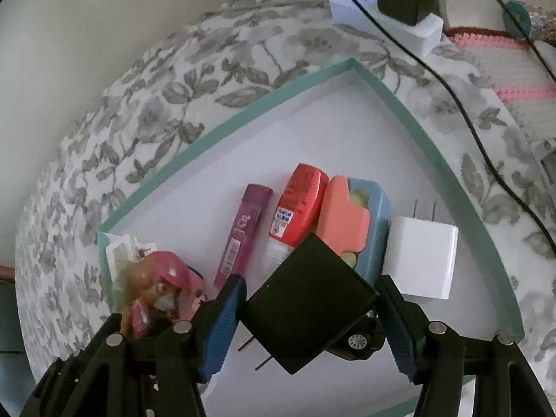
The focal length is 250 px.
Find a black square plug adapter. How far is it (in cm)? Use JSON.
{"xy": [309, 312], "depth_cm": 9.5}
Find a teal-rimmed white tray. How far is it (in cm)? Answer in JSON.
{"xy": [432, 146], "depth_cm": 13.1}
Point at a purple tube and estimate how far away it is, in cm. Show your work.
Position in the image: (244, 235)
Opposite edges: (229, 233), (254, 242)
Size in pixels = √((254 - 229)² + (242 - 233)²) = 27 px
Real size ≈ 1.8 cm
Depth = focal length · real size / size in pixels = 250 · 1.8 / 27 = 16.7 cm
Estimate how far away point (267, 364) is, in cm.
14.9
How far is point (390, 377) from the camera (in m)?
0.129
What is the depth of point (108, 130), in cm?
26.5
